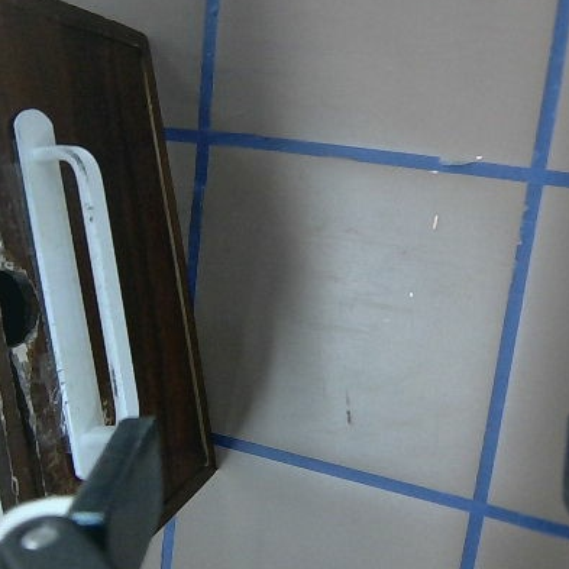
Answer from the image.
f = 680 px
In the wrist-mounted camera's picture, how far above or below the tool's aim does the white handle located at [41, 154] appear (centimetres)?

up 5.6 centimetres

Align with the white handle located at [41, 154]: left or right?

left

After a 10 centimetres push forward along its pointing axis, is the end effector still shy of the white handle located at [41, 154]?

yes

